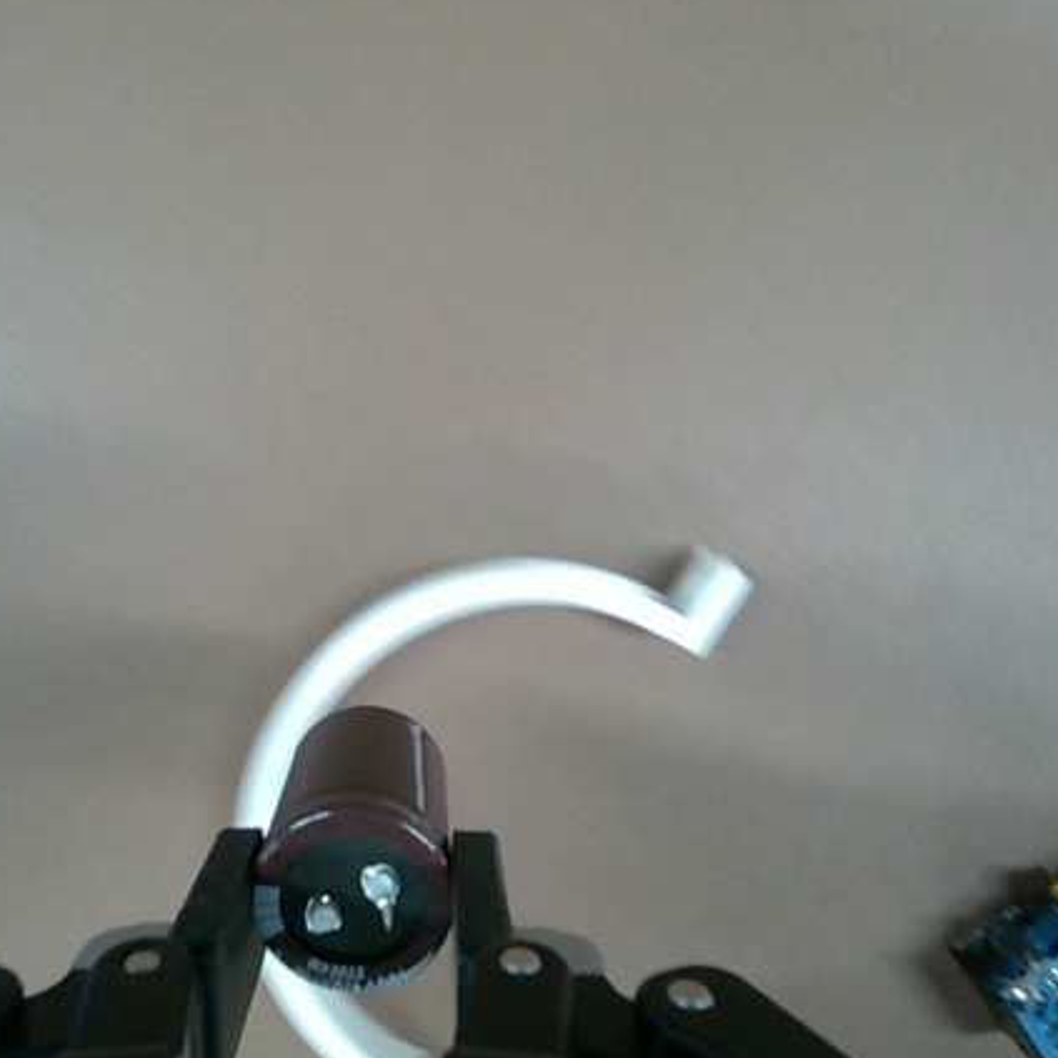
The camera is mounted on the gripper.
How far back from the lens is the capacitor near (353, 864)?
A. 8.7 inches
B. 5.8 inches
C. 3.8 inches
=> B
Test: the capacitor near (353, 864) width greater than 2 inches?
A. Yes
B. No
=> B
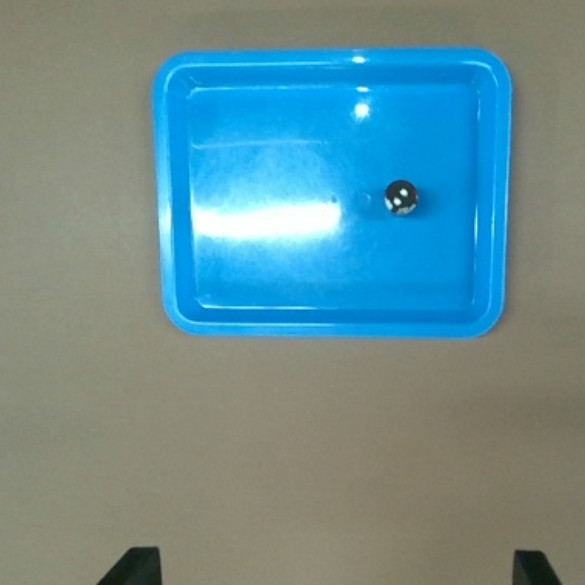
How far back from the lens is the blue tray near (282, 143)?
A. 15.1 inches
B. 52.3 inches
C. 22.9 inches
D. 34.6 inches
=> C
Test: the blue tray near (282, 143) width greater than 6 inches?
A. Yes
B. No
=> A
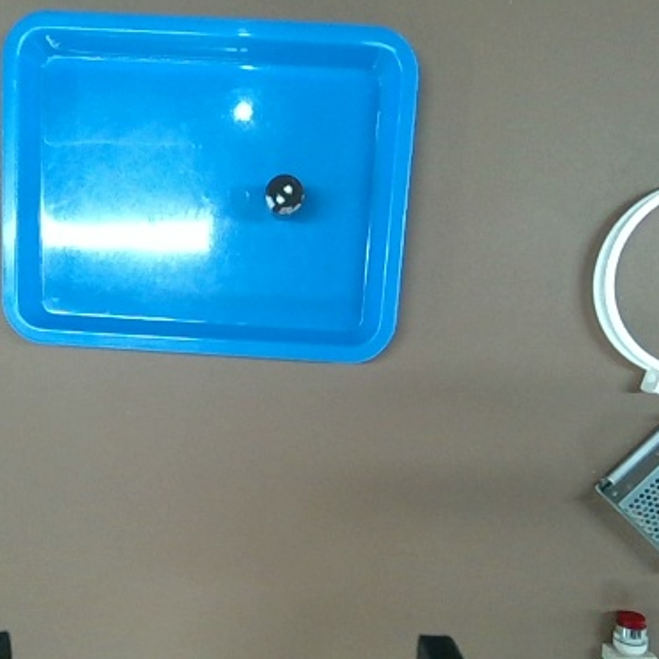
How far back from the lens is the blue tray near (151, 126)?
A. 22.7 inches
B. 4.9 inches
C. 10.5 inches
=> A
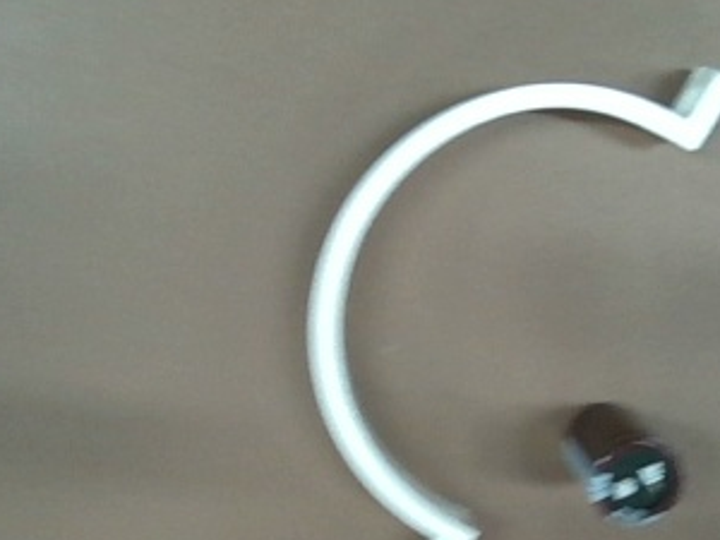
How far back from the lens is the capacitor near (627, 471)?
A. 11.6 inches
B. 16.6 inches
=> A
